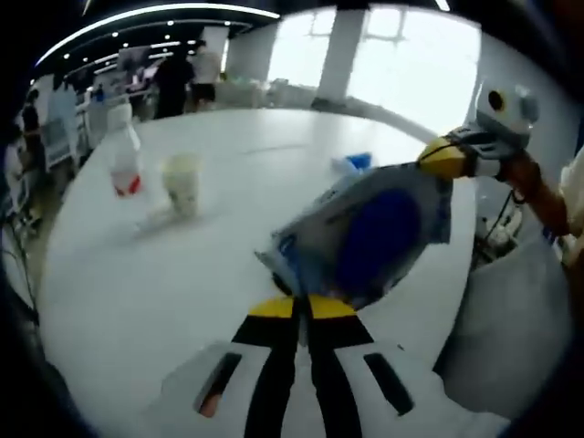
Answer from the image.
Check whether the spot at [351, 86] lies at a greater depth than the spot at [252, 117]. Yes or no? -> yes
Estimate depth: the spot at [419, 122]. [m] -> 1.809 m
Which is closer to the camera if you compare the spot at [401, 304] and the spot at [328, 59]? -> the spot at [401, 304]
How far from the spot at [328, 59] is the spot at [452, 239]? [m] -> 3.290 m
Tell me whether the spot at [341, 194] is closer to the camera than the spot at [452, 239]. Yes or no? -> yes
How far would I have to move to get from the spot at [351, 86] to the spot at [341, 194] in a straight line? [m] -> 2.993 m
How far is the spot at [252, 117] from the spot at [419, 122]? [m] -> 2.042 m
